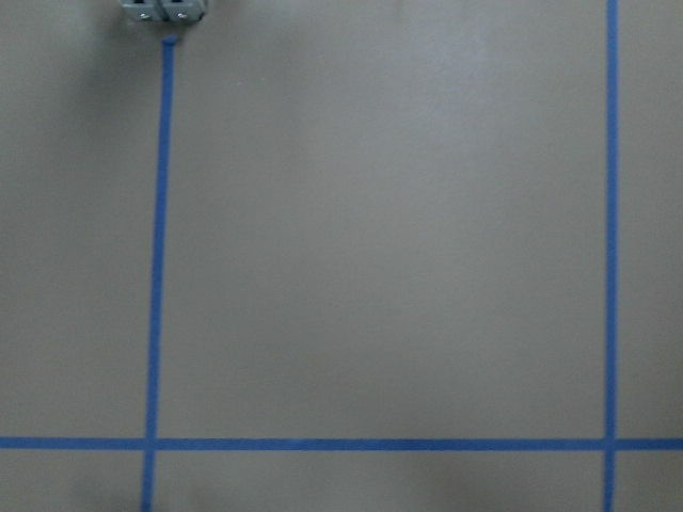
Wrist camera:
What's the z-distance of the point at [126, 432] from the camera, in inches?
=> 16.2
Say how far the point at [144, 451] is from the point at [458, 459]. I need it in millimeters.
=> 260
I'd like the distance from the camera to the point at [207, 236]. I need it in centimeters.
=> 42.0
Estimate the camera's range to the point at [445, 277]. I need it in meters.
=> 0.415
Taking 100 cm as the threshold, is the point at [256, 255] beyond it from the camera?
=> No.
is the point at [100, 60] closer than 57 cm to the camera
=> Yes.
